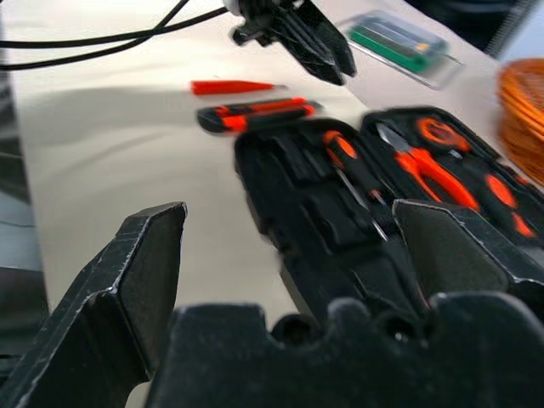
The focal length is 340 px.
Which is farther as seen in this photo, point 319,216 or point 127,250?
point 319,216

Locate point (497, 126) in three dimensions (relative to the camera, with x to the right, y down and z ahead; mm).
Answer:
(309, -102, 451)

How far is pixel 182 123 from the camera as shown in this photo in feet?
1.11

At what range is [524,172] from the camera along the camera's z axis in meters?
0.38

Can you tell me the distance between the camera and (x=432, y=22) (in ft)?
2.11

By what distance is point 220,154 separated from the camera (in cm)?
32.1

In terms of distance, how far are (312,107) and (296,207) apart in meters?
0.16

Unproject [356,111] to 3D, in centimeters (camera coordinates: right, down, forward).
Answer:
(10.8, -11.1, 41.3)

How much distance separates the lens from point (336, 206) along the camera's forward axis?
0.28 m

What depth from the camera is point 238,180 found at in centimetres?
30.2

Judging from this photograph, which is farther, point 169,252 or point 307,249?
point 307,249

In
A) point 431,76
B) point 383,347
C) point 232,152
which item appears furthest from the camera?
point 431,76

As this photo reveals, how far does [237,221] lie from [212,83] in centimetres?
19.2

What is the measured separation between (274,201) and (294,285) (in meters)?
0.08

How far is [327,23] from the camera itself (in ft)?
0.96

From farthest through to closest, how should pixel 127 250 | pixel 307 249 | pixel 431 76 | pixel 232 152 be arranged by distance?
1. pixel 431 76
2. pixel 232 152
3. pixel 307 249
4. pixel 127 250

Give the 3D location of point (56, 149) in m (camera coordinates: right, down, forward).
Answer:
(-0.182, -0.045, 0.286)

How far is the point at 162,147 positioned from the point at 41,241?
0.419 feet

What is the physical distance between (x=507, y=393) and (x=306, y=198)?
248 millimetres

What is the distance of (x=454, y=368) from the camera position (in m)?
0.04

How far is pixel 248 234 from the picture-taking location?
0.27 metres

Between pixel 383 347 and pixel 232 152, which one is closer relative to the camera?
pixel 383 347

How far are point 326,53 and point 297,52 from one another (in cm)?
2.7
